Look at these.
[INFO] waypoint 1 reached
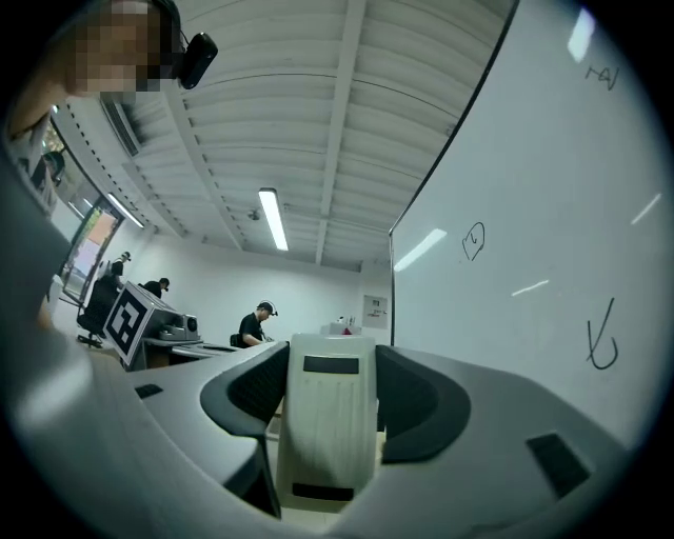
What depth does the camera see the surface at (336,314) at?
2.87 m
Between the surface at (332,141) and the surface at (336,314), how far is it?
2.59 m
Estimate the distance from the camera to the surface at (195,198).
2.05 m
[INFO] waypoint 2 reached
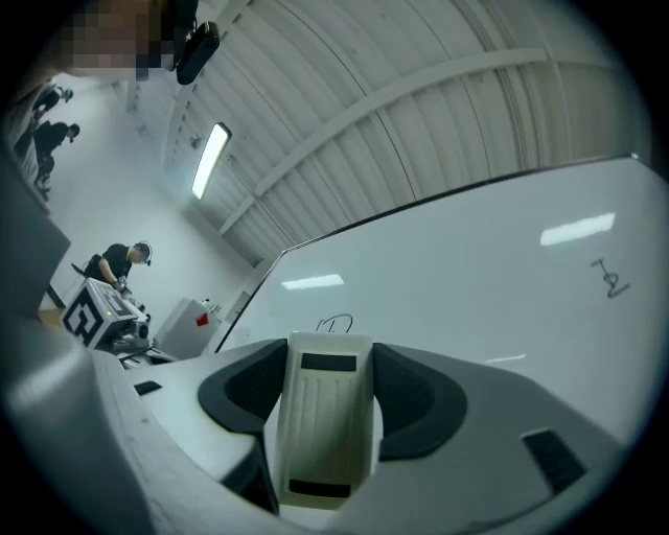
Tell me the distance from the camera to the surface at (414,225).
0.26 m
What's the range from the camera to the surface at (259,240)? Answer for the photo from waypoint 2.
2.55 m
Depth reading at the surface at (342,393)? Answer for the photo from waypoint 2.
0.07 m
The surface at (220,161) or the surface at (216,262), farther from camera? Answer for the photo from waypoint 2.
The surface at (216,262)
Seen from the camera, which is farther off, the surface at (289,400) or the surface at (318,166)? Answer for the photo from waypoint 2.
The surface at (318,166)
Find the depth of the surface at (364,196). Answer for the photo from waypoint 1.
1.86 m
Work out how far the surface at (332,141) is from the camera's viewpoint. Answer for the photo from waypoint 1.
1.20 m
